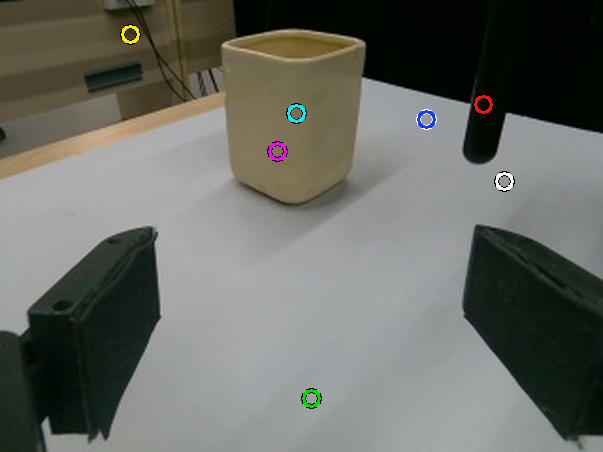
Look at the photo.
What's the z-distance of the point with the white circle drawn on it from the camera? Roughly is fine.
36 centimeters from the camera.
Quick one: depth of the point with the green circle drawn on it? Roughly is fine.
I'd estimate 19 centimeters.
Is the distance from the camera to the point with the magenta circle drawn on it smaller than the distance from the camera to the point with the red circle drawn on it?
nope
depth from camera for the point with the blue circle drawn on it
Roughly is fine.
It's 47 centimeters away.
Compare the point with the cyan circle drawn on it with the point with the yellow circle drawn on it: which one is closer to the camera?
Pretty sure it's the point with the cyan circle drawn on it.
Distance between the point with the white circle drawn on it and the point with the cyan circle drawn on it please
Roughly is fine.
Approximately 20 centimeters.
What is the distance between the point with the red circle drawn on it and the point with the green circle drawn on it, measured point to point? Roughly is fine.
~16 centimeters
